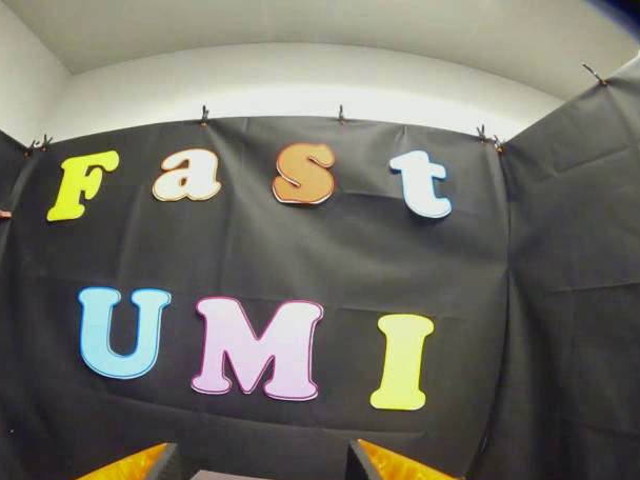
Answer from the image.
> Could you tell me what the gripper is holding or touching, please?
Nothing that can be seen
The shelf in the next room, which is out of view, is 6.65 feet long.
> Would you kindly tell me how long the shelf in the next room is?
The shelf in the next room is 6.65 feet long.
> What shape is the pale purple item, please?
The letter M
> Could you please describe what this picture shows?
Colourful letter cutouts are displayed in two rows on a black backdrop clipped up in front of a white wall, with the tips of a gripper at the bottom edge.
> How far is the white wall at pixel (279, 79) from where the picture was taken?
146.6 centimeters
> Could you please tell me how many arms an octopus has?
Eight arms
